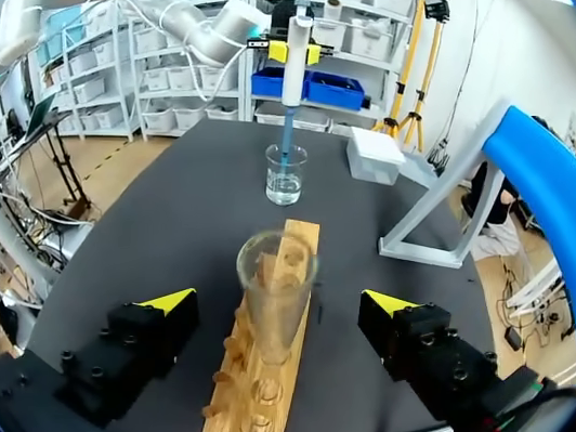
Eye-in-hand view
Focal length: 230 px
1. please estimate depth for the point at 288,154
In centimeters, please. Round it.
35 centimeters
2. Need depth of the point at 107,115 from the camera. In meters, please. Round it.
1.90 meters
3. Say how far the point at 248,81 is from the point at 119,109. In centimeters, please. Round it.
189 centimeters
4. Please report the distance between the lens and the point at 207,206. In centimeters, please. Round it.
36 centimeters
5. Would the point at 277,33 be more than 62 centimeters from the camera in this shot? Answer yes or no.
No
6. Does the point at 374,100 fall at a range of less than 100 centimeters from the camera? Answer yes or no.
No
